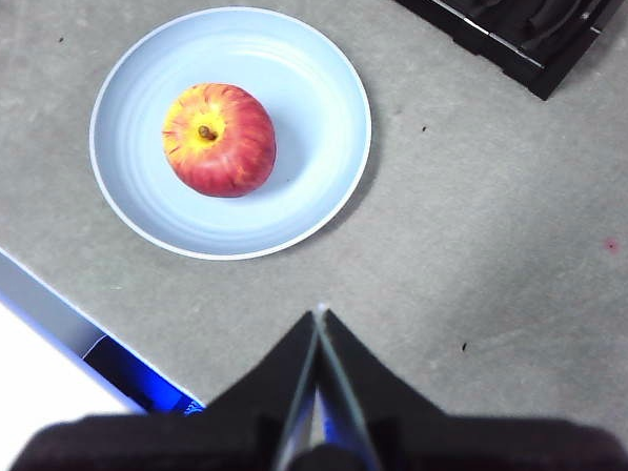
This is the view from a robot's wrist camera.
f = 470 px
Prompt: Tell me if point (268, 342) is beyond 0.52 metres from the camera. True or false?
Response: False.

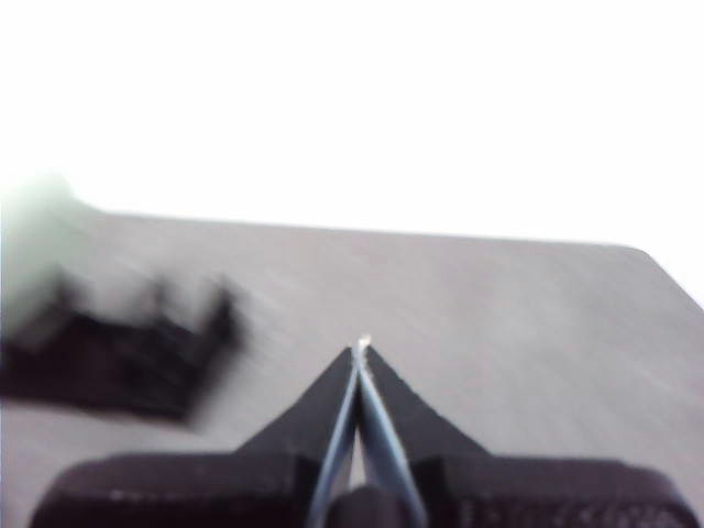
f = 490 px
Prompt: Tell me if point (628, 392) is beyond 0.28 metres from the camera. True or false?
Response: True.

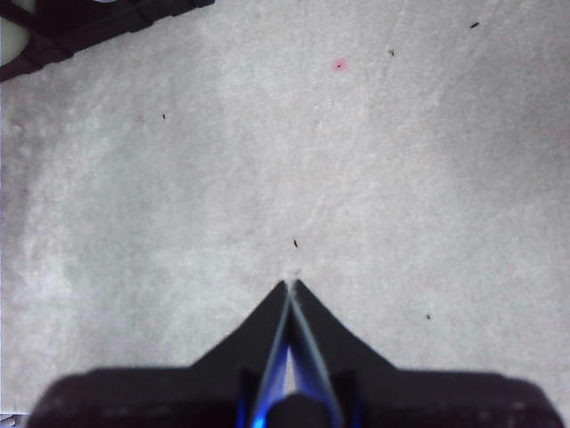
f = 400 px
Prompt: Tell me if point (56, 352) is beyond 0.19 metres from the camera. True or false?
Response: True.

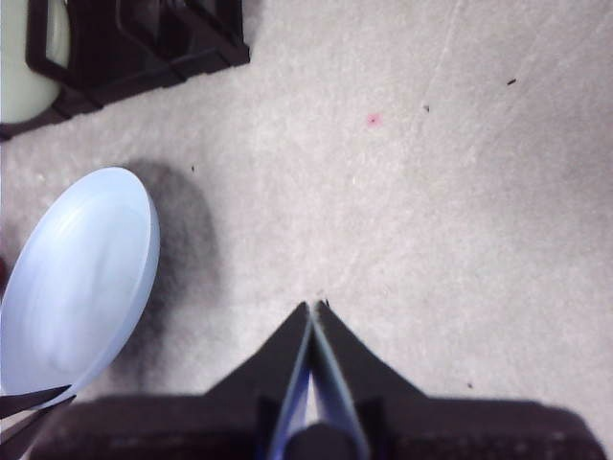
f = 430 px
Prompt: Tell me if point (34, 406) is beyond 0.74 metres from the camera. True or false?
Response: False.

